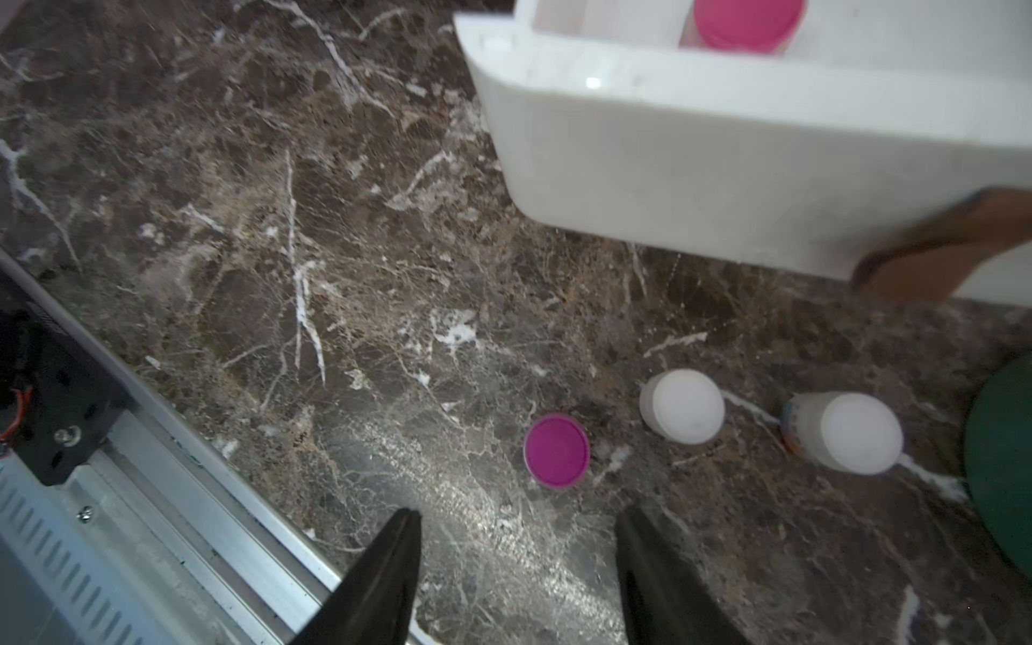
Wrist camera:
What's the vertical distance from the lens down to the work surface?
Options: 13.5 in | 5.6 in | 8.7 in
8.7 in
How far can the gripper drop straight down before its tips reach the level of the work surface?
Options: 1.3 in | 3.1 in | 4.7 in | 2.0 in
4.7 in
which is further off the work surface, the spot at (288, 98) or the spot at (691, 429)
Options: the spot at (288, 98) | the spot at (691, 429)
the spot at (691, 429)
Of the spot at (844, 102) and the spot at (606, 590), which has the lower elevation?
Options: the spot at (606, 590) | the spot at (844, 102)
the spot at (606, 590)
